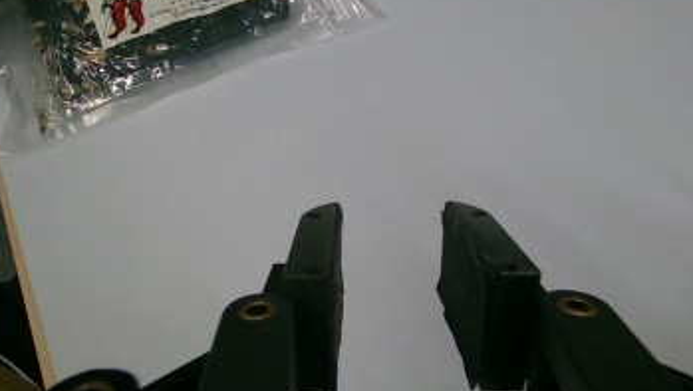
From the viewpoint of this photo, pixel <155, 177> is 26.9 cm away.
The camera is separated from pixel <304, 201> by 24.5 cm.
Looking through the camera, pixel <48, 308> is about 23.1 cm away.
The distance separating pixel <48, 308> and pixel <304, 201> is roughly 14.8 cm.
Relative to the camera, pixel <241, 114> sits at a depth of 28.8 cm.
From the lens, pixel <116, 22> is about 32.0 cm away.
